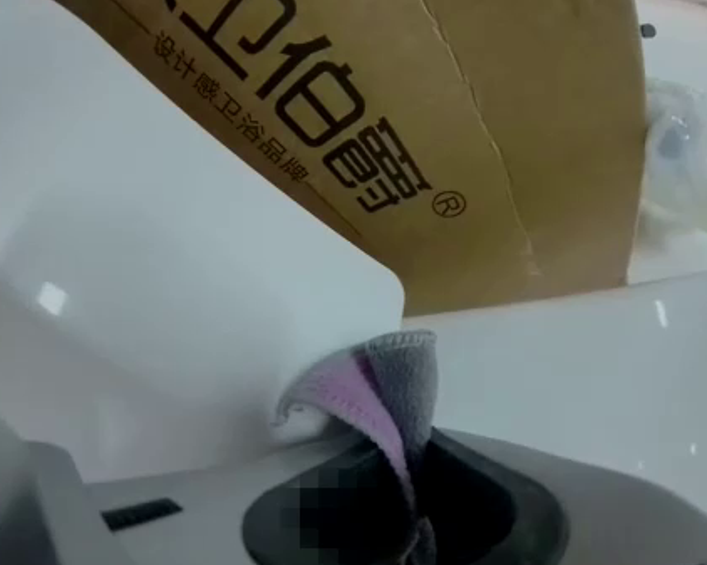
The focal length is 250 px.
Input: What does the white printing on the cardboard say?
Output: The large printing on the cardboard is black or dark, not white, and it is in Chinese characters.
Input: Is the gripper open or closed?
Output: Closed on a cloth
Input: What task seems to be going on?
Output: The gripper seems to be wiping a glossy white surface, possibly a bathroom fixture.
Input: Say which is nearer to the lens: the cloth @ (377, 381) or the point at (402, 145).
Output: cloth @ (377, 381)
Input: Work out whether the point at (570, 191) or the point at (419, 419) is the more distant one.
Output: point at (570, 191)
